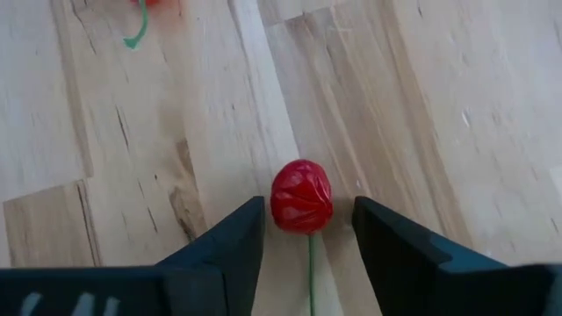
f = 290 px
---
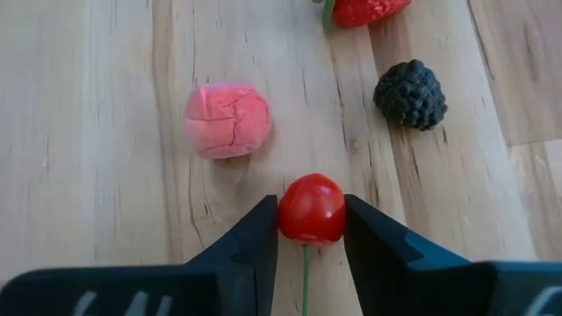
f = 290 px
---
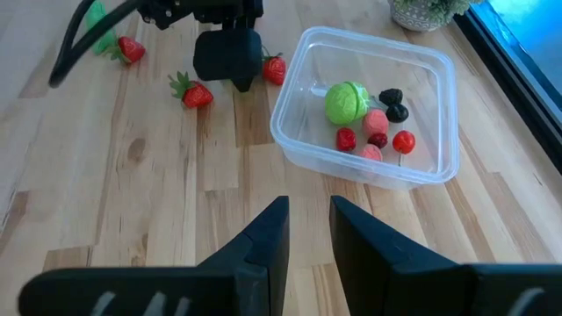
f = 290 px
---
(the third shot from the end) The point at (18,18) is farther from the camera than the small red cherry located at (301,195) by 4cm.
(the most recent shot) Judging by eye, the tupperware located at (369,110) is 33cm from the camera.
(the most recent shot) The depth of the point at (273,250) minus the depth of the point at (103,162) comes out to -24cm.
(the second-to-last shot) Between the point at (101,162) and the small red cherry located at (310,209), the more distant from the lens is the point at (101,162).
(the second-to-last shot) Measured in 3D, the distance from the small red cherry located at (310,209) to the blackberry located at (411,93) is 5cm.
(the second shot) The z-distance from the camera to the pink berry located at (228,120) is 10cm.
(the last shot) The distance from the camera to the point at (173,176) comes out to 30cm.
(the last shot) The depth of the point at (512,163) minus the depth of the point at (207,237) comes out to 6cm.
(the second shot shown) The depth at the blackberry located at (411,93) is 10cm.
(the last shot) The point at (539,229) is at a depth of 29cm.
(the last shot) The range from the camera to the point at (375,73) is 37cm.
